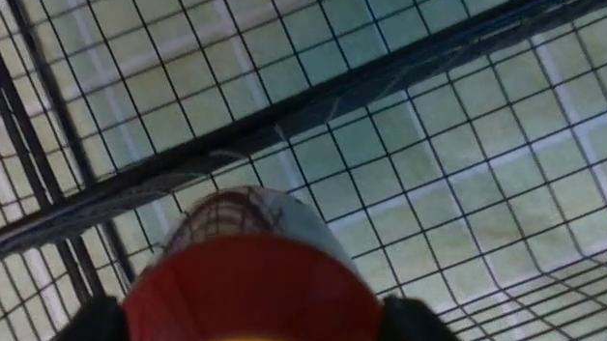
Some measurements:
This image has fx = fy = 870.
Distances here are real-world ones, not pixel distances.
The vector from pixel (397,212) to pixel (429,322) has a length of 0.194 m.
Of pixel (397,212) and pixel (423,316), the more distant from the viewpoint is pixel (397,212).
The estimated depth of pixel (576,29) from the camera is 0.300 m.
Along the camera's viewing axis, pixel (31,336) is 0.305 m out.
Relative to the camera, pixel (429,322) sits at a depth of 0.109 m.
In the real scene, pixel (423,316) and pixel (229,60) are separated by 0.203 m, point to point.
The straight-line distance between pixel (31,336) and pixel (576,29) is 0.215 m.
